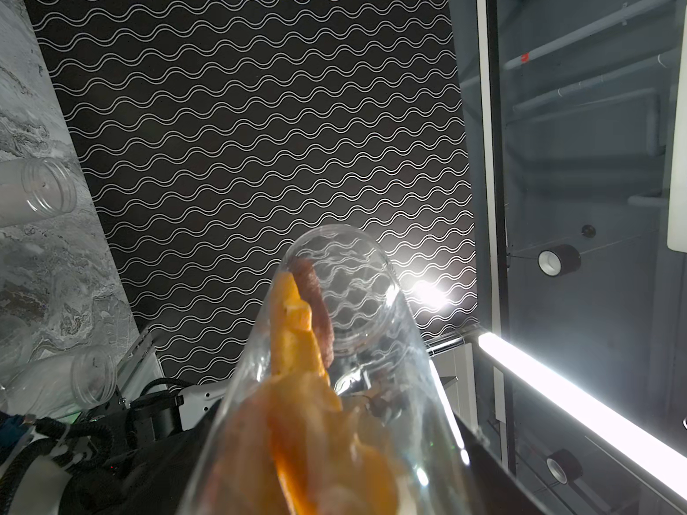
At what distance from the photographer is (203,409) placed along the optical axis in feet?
1.507

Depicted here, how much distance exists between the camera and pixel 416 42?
74.3 cm

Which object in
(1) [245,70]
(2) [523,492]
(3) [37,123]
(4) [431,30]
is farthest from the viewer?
(4) [431,30]

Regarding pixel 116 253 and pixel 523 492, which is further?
pixel 116 253

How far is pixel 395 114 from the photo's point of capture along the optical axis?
762 mm

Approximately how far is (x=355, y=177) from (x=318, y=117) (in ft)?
0.540

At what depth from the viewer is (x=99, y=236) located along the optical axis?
0.594m

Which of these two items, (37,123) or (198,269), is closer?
(37,123)

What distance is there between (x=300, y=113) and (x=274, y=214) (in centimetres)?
23.9

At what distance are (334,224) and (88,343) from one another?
1.790 feet

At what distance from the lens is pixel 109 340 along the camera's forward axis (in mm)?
558

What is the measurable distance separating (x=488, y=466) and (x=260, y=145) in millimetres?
729

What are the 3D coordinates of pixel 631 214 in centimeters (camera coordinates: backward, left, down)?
(-188.0, -175.8, -25.3)

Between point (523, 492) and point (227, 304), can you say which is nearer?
point (523, 492)

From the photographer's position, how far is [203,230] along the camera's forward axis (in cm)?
70.0

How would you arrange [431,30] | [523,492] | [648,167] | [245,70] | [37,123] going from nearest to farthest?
[523,492] → [37,123] → [245,70] → [431,30] → [648,167]

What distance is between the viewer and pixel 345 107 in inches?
28.65

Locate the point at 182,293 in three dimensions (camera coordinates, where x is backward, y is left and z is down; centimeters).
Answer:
(-71.6, 39.9, 8.1)

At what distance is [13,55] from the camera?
0.451 m

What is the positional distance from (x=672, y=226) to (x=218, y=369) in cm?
175.8

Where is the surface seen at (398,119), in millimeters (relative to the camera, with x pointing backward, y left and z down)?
(-767, -142, -341)

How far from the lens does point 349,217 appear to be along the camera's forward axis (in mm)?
783

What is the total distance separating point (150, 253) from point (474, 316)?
0.925 m
